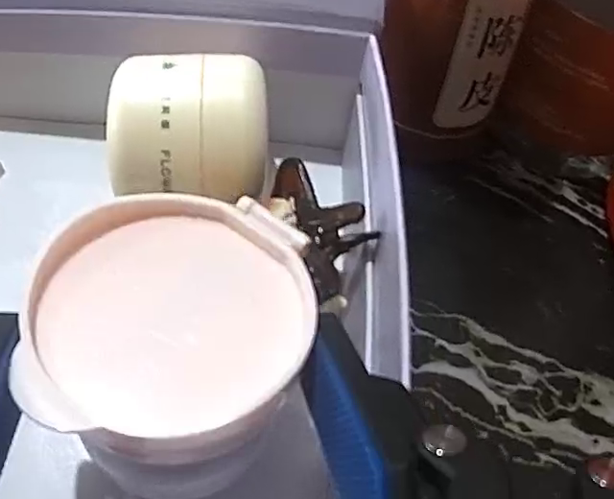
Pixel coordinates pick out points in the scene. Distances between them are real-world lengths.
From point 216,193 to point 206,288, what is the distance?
0.06 m

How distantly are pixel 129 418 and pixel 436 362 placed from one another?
11.7 centimetres

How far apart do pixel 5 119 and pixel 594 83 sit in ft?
0.79

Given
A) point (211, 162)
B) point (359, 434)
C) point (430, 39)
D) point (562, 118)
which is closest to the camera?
point (359, 434)

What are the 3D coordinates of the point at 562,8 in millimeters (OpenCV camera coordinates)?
(98, -82, 190)

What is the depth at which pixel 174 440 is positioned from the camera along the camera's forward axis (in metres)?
0.10

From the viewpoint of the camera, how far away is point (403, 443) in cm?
8.7

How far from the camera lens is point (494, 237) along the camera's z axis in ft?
0.73

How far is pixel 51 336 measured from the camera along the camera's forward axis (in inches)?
4.12

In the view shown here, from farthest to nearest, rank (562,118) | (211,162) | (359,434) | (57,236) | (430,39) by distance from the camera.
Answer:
(562,118) > (430,39) > (211,162) > (57,236) > (359,434)

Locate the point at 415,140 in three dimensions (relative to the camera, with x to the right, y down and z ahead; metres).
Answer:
(0.044, -0.041, 0.228)

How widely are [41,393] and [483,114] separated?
0.19m

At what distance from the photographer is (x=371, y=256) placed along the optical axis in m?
0.16

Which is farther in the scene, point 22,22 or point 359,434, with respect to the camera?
point 22,22

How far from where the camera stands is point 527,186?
238 mm

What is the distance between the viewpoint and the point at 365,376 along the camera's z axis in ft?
0.34

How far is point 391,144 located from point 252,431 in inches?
3.41

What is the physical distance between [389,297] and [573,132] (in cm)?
13.9

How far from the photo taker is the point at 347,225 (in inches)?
6.06

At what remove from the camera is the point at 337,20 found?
0.18 m

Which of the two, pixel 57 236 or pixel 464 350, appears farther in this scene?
pixel 464 350

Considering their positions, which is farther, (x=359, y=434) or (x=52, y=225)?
(x=52, y=225)

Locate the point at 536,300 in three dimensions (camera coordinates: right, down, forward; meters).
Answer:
(0.086, 0.020, 0.207)
